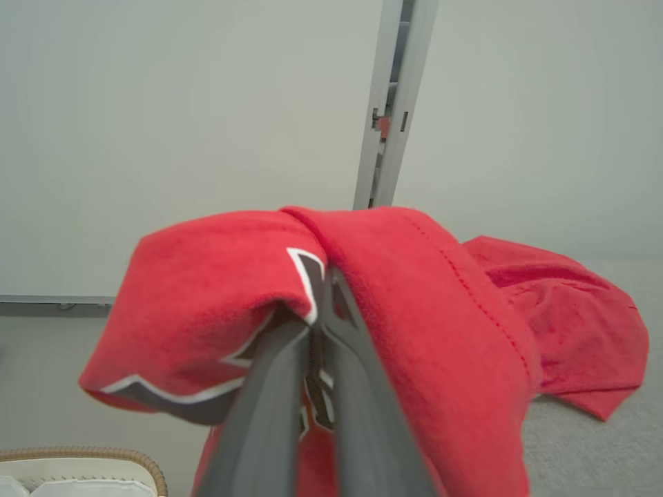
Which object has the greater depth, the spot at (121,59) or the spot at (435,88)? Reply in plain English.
Between the spot at (435,88) and the spot at (121,59), the one that lies farther from the camera is the spot at (435,88).
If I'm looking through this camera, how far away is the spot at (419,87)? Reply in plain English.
Along the camera's viewing axis, the spot at (419,87) is 62.4 centimeters out.
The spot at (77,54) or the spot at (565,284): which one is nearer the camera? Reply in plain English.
Looking at the spot at (77,54) and the spot at (565,284), the camera sits closer to the spot at (565,284).
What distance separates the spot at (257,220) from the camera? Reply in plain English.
The range from the camera to the spot at (257,220) is 10.8 centimeters.
